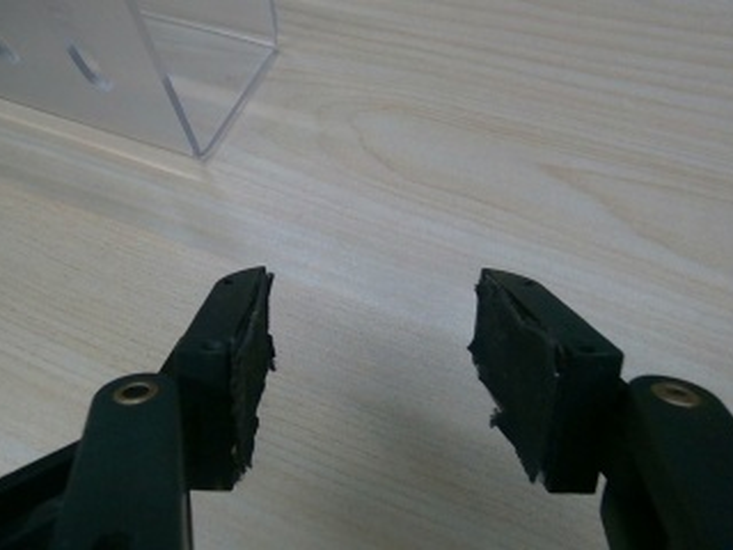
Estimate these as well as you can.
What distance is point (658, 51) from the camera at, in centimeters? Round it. 21
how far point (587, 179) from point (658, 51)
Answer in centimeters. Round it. 7
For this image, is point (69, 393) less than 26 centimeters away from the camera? Yes.
